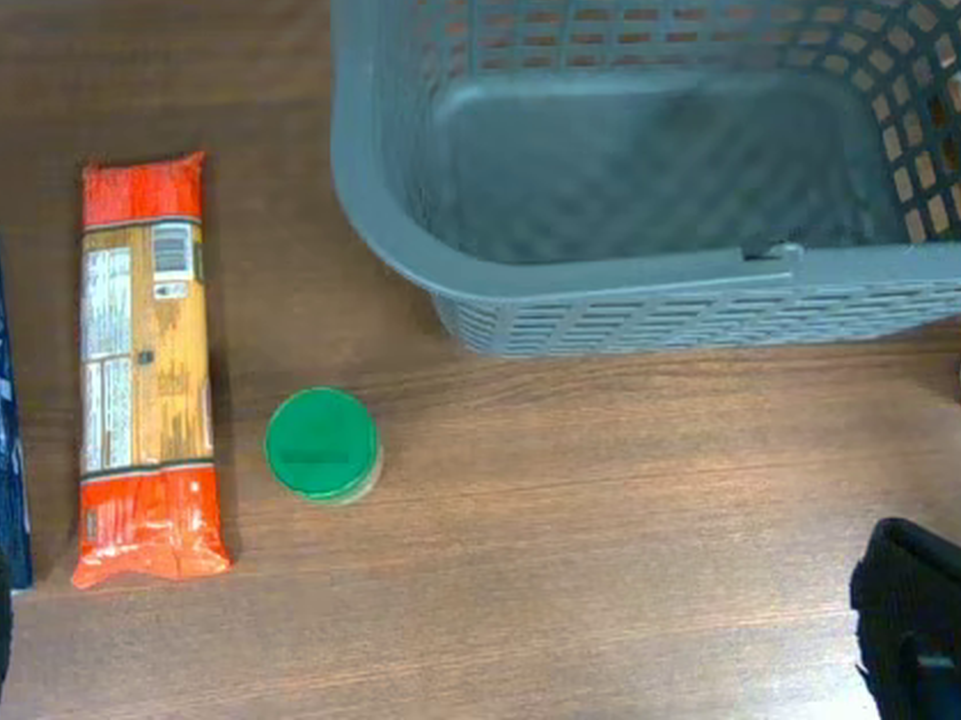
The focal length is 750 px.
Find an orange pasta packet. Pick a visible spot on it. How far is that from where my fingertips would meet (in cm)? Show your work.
Where the fingertips would meet: at (470, 572), depth ≈ 9.5 cm
Orange pasta packet: at (147, 475), depth ≈ 48.7 cm
Forward = object depth − fingertip depth = 48.7 − 9.5 = 39.2 cm
Right of the fingertips ≈ -21.6 cm
Down from the fingertips ≈ 7.6 cm
Distance = √(forward² + right² + down²) = √(39.2² + (-21.6)² + 7.6²) = 45.4 cm
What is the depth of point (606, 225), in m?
0.56
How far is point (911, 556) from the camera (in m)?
0.09
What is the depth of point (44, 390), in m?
0.53
